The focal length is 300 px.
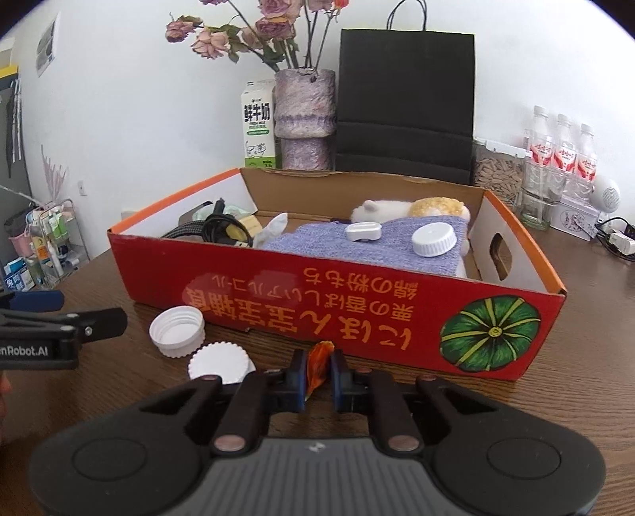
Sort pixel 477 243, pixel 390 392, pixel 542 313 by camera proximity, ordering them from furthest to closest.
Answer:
pixel 477 243 > pixel 542 313 > pixel 390 392

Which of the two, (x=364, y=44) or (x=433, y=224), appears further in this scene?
(x=364, y=44)

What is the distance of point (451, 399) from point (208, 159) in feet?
2.890

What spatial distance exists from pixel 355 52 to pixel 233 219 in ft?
1.419

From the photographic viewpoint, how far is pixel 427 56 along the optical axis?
37.2 cm

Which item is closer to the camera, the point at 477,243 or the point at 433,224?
the point at 433,224

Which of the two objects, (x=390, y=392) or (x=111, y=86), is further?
(x=111, y=86)

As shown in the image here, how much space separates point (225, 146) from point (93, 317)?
2.402ft

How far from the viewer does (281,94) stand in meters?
0.492

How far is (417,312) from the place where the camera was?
14.9 cm

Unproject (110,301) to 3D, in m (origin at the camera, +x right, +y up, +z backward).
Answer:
(-0.208, -0.015, -0.242)

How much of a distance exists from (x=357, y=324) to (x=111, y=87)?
1267mm

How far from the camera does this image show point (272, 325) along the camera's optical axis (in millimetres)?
190

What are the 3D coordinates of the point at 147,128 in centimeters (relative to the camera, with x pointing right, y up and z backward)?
(-58.5, 54.3, -77.9)

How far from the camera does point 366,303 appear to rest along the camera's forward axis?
0.512 ft

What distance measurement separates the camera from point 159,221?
0.251m

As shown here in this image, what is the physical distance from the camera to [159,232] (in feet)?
0.823

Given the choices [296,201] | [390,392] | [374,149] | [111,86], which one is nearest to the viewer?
[390,392]

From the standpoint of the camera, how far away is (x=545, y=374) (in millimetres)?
159

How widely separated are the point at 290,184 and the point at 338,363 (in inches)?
12.16

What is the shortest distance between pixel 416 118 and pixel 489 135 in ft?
0.625

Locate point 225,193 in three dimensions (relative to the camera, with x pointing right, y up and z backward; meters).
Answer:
(-0.117, 0.117, -0.347)

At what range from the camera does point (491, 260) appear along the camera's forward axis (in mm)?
246
